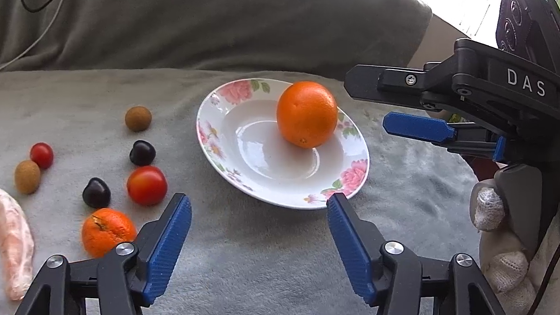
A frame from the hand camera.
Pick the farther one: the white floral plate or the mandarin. The white floral plate sits farther back.
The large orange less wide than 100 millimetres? Yes
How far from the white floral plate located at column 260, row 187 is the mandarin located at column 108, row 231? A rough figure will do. My estimate is 125 millimetres.
